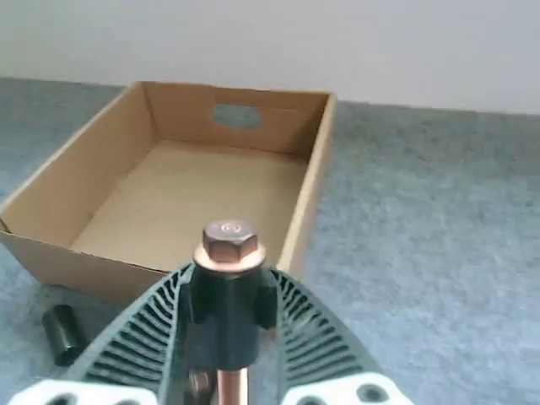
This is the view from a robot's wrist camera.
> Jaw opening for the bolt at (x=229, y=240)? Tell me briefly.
Probably around 0.6 in.
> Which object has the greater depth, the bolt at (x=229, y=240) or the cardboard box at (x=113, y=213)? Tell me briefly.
the cardboard box
